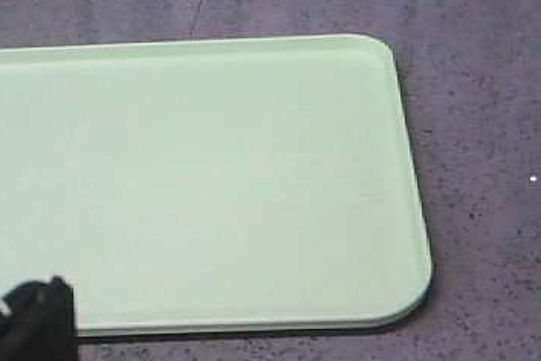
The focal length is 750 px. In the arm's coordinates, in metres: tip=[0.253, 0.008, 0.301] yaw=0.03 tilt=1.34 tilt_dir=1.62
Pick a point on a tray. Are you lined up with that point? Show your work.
Tray: at (211, 185)
Going straight down, the gripper lands: below the image
Error right in the image: about -0.069 m
Error up in the image: about 0.265 m
Image right, in the arm's axes = (cos(yaw), sin(yaw)) = (cos(0.03), sin(0.03)) = (1.000, 0.030)
Image up, in the arm's axes = (-sin(yaw), cos(yaw)) = (-0.030, 1.000)
Move = error right * image right + error up * image up = -0.069 * (1.000, 0.030) + 0.265 * (-0.030, 1.000) = (-0.077, 0.263) m
Target = tip + move = (0.253, 0.008) + (-0.077, 0.263) = (0.176, 0.271) m
Length of the move = sqrt((-0.077)^2 + 0.263^2) = 0.274 m
Lined up (within 0.02 m)? 0.274 >= 0.02, so no
